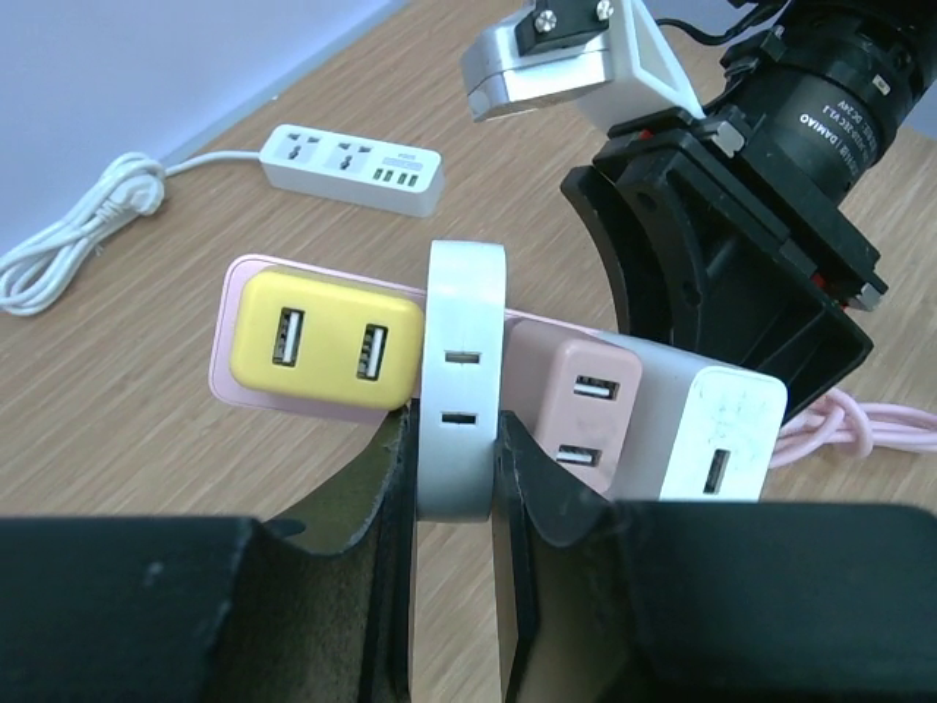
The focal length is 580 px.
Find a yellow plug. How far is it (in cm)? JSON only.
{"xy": [316, 337], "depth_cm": 12.7}
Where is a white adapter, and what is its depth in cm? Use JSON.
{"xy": [362, 172], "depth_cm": 47.9}
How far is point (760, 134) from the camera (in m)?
0.167
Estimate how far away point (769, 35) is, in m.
0.186
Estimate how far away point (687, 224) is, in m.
0.172
